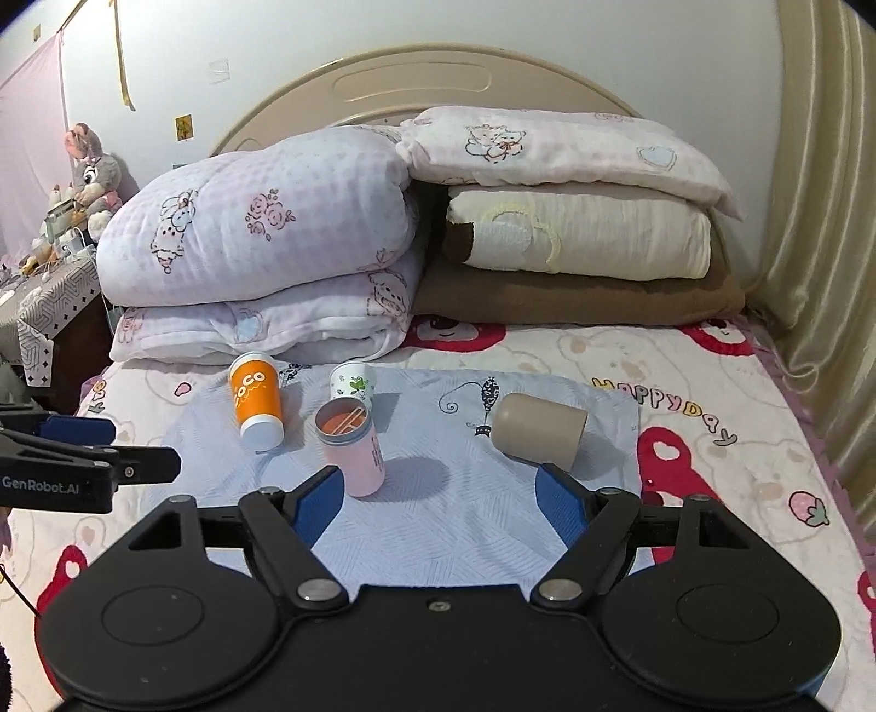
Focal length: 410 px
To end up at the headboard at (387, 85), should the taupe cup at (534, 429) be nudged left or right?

left

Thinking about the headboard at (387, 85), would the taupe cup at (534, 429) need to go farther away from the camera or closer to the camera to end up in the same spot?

farther

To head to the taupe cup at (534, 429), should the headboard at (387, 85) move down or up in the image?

down

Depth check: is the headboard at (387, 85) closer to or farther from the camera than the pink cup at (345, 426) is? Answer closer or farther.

farther

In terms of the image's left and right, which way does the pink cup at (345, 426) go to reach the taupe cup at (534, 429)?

right

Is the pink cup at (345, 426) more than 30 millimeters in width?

yes

